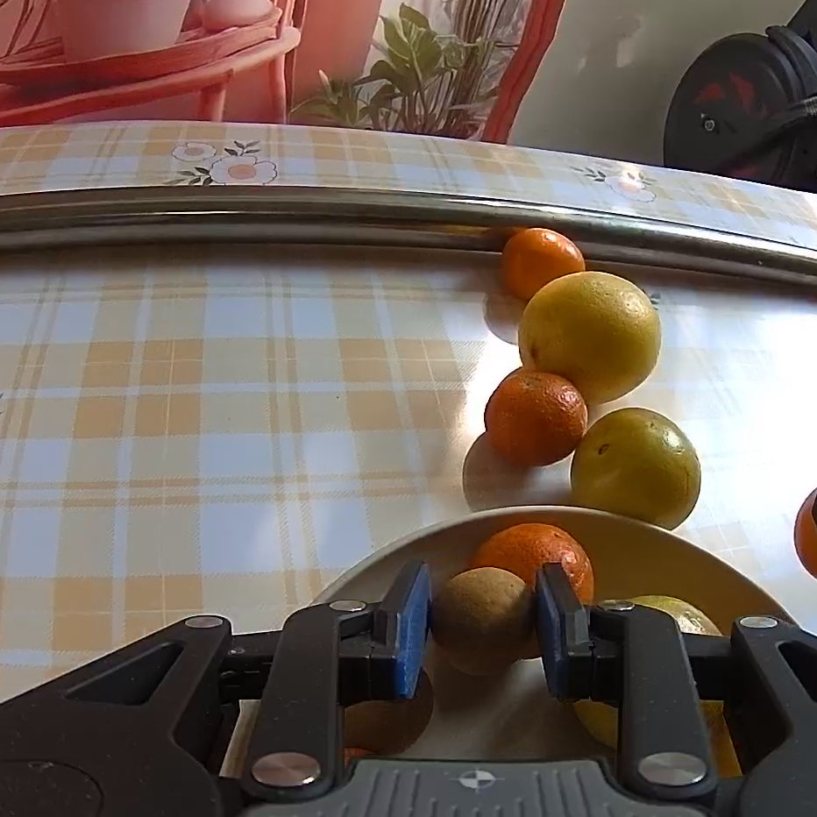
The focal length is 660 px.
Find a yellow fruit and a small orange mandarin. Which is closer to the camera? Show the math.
Yellow fruit: pixel (590, 329), depth ~ 24.8 cm
Small orange mandarin: pixel (536, 257), depth ~ 30.3 cm
Comparison: 24.8 < 30.3
Closer to the camera: yellow fruit
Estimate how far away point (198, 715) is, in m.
0.073
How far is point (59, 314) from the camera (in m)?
0.237
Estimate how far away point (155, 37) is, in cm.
46.7
